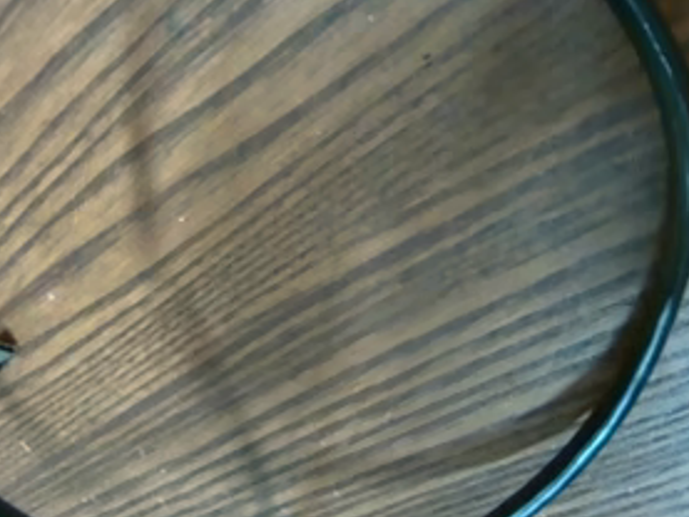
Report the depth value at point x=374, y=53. about 12.6 cm
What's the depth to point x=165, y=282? about 15.9 cm
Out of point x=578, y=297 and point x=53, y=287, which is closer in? point x=578, y=297
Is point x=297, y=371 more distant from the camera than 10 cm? yes
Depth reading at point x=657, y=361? about 13.2 cm
